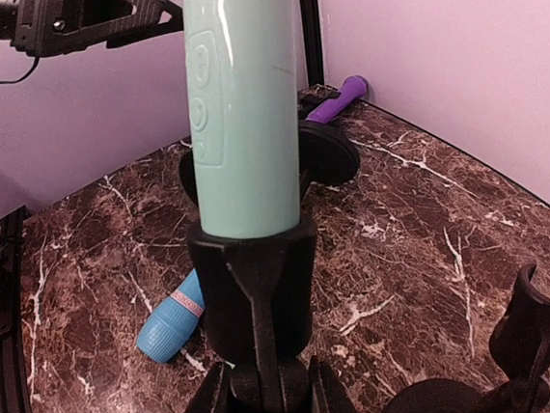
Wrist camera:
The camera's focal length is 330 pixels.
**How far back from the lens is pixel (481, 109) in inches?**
17.5

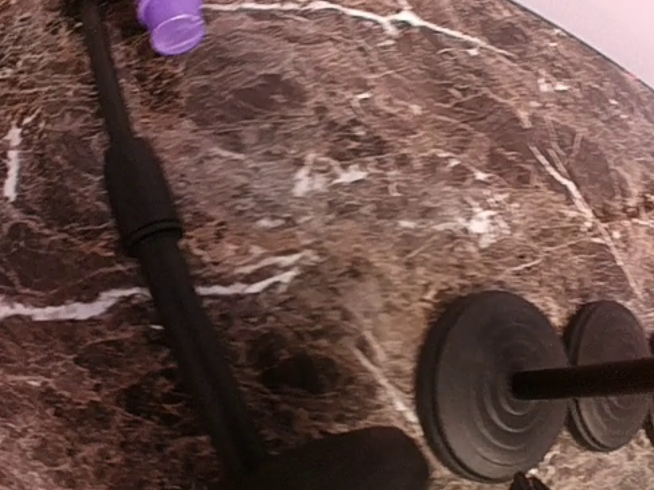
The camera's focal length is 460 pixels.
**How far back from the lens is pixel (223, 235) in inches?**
8.5

